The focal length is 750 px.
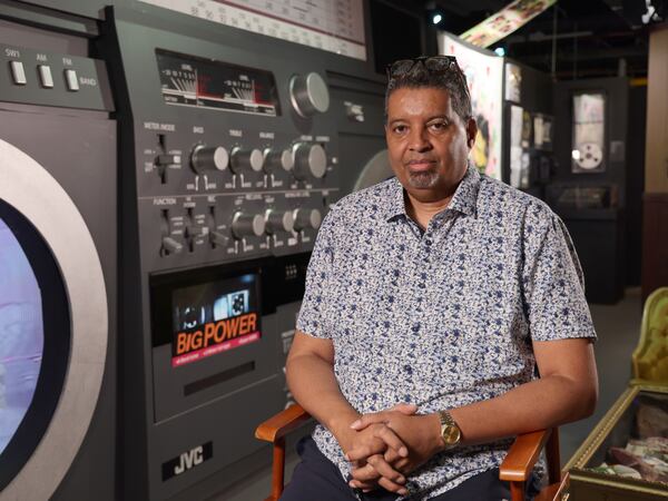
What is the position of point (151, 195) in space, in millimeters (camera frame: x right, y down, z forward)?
(-503, -152, 2078)

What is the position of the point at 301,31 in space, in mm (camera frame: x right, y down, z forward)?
(-125, -831, 2854)

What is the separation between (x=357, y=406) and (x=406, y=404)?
0.17 metres

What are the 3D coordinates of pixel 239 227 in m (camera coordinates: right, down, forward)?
(-0.30, -0.07, 2.38)

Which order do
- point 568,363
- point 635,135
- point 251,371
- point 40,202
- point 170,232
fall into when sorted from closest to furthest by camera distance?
point 568,363 → point 40,202 → point 170,232 → point 251,371 → point 635,135

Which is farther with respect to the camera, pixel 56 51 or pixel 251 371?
pixel 251 371

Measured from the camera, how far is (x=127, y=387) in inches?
83.5

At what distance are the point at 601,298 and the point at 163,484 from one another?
5.50 m

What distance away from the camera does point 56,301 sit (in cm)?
194

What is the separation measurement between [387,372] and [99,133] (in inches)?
39.7

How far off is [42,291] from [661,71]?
5.37m

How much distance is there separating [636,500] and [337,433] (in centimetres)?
70

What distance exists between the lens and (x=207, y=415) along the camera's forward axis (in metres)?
2.34

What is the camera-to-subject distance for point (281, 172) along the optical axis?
8.46ft

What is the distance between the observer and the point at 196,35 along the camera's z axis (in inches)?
90.0

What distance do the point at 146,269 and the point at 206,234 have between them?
10.1 inches

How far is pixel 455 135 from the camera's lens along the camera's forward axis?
1.66m

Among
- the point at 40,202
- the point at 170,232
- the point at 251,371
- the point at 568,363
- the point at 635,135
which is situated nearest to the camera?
the point at 568,363

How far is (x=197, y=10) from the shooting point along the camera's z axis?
2.35 m

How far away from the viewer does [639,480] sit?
1.71 meters

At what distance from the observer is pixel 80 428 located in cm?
199

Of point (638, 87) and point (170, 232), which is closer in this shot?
point (170, 232)

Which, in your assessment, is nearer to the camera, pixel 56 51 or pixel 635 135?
pixel 56 51
